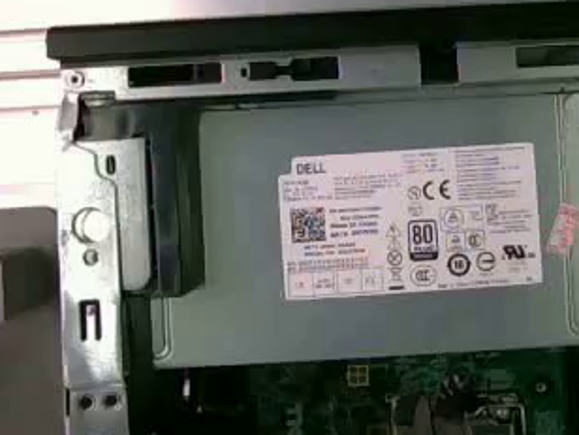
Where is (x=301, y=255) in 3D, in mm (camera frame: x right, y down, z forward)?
(4, 11, 226)

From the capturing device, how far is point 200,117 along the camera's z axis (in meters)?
0.224

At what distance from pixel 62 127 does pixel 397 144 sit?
0.315 feet

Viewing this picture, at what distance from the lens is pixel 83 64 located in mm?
218

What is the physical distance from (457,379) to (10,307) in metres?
0.212

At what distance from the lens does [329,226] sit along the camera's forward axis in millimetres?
224

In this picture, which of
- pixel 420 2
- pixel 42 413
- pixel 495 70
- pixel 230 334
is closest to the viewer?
pixel 495 70

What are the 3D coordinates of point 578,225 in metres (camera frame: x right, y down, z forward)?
(0.087, 0.003, 0.217)

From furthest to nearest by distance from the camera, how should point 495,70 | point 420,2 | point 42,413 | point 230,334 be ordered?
point 42,413, point 420,2, point 230,334, point 495,70

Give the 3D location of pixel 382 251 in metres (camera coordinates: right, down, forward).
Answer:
(0.028, 0.010, 0.224)

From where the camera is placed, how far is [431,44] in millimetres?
206

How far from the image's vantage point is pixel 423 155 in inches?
8.64

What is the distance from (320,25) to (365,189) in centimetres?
5.0

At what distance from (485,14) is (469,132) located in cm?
3.6

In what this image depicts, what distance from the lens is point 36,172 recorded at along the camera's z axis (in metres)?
0.397

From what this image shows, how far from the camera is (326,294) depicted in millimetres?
227

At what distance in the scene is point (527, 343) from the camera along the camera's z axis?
0.221 meters

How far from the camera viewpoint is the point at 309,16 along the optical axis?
0.689 feet

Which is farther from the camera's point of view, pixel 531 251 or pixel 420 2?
pixel 420 2

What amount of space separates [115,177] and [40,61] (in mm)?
204

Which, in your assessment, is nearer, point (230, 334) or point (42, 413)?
point (230, 334)
